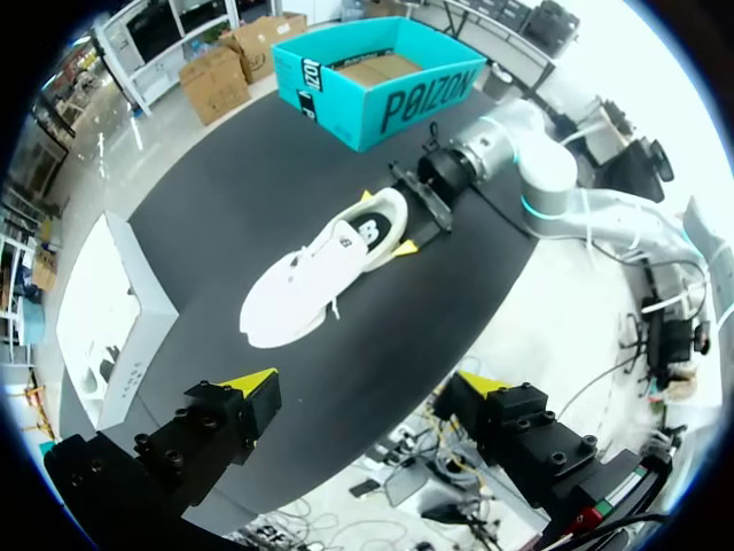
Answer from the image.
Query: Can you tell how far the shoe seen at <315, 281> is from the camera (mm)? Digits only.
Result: 284
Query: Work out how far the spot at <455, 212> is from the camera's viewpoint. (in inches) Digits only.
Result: 16.6
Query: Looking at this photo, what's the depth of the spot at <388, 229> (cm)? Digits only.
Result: 36.4
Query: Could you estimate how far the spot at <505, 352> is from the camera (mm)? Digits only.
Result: 1179
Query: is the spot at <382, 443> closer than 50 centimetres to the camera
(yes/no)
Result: No.
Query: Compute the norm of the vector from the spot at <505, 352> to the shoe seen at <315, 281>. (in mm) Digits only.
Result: 1293
